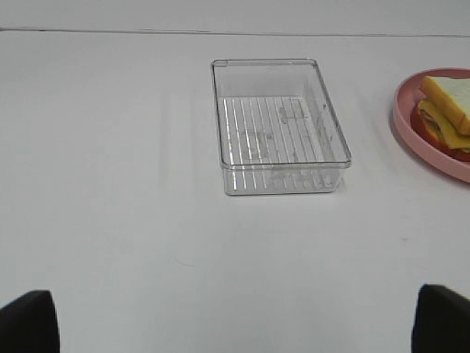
Find the box and give the pixel. -> column 279, row 125
Find the plate and give the pixel. -> column 407, row 125
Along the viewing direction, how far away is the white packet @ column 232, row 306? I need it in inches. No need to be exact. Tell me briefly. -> The camera can't see the white packet from here.
